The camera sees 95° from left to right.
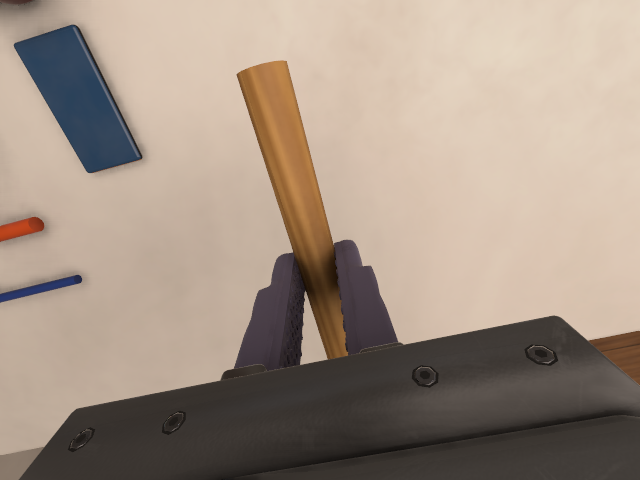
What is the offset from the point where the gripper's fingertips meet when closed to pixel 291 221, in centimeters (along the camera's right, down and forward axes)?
(-1.2, -2.0, -2.4)

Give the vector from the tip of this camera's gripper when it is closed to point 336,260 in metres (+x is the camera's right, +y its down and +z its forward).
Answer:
(0.008, -0.003, -0.022)

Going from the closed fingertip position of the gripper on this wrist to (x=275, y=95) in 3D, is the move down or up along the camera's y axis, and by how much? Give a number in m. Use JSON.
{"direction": "up", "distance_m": 0.065}

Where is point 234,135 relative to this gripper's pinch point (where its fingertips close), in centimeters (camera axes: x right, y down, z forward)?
(-9.2, -12.5, 16.5)

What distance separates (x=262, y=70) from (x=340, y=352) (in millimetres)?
135

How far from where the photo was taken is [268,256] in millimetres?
379

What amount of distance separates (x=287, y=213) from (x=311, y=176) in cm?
1.9

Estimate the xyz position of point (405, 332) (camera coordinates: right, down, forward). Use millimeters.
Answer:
(127, 138, 438)

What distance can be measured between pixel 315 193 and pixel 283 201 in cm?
1.4

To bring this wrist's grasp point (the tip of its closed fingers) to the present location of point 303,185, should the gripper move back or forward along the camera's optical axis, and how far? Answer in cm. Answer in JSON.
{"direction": "back", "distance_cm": 3.0}

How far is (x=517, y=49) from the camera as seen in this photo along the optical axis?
291mm

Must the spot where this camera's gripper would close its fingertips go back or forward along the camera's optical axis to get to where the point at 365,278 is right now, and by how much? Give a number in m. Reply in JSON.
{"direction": "back", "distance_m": 0.042}

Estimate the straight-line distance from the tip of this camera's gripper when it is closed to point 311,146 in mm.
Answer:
207

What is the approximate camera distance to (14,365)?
447 mm

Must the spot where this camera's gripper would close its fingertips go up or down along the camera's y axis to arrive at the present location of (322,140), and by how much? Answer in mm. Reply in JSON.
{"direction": "up", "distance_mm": 121}

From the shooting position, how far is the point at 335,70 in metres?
0.29

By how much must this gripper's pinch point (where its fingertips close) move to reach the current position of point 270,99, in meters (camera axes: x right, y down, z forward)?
(-0.018, -0.064, -0.044)

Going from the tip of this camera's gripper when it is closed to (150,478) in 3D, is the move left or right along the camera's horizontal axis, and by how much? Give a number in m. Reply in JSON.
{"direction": "left", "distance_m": 0.028}

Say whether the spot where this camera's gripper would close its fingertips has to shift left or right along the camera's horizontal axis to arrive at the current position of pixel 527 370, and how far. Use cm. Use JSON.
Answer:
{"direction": "right", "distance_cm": 3.6}

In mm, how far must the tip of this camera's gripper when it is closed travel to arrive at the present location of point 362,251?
234
